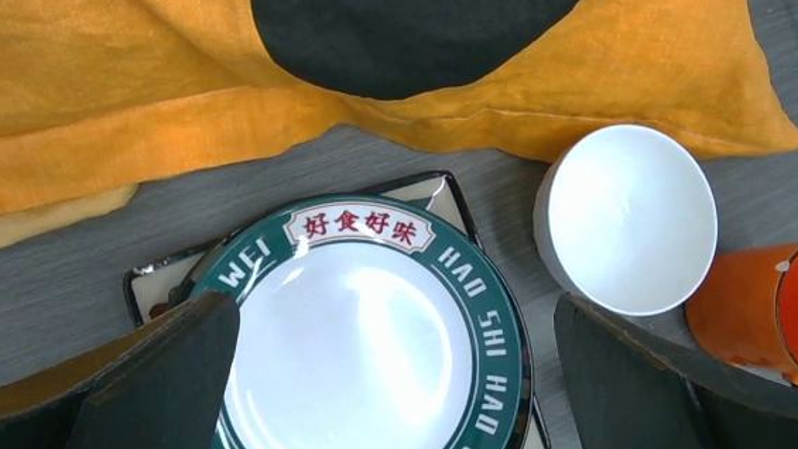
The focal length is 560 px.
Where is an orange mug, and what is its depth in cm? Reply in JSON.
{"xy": [770, 307], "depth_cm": 33.4}
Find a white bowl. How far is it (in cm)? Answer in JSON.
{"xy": [626, 226], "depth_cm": 38.6}
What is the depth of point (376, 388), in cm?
33.1
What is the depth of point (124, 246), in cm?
32.9
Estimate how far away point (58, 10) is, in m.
0.223
